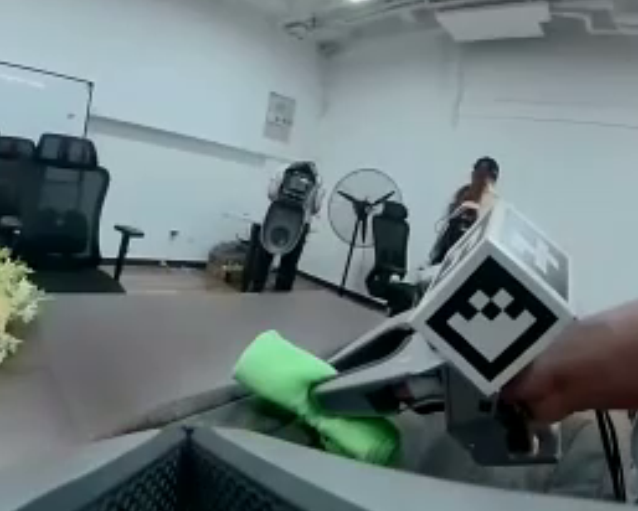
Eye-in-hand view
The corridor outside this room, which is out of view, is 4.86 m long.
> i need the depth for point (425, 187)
~398 cm
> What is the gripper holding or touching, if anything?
A green cloth
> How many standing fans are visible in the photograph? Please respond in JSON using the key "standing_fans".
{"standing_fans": 1}
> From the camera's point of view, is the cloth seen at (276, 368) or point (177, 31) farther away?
point (177, 31)
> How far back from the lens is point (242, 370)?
~30 cm
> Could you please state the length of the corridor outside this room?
The corridor outside this room is 4.86 m long.
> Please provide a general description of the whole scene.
A hand-held gripper bearing a cube with black-and-white markers holds a green cloth near a table, with a dark mesh-sided container in the foreground. Behind it is a white-walled room with black office chairs, a large standing fan and a person in the background. Part of a pale yellow plant is visible at the left edge.
